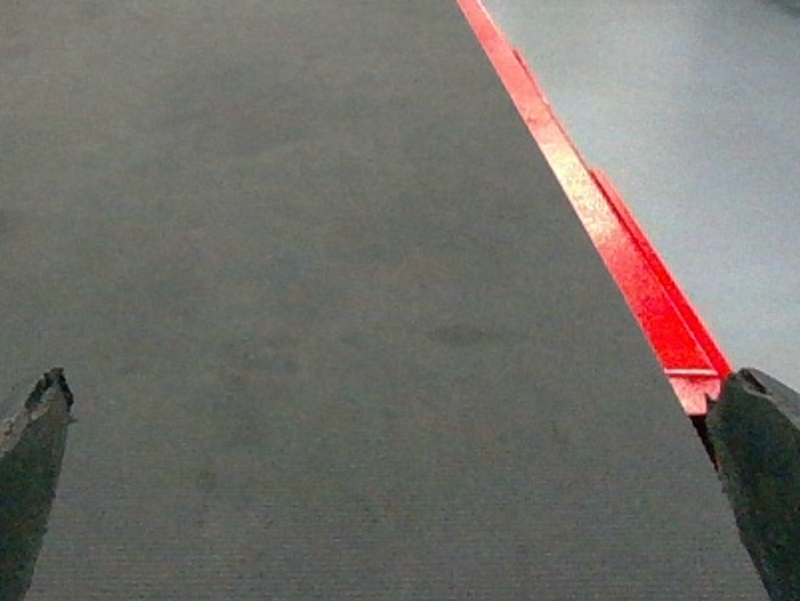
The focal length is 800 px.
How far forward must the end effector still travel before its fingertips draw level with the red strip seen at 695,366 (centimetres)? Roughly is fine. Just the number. 26
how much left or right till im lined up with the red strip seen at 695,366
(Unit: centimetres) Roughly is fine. 19 right
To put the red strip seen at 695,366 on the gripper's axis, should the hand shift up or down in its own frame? down
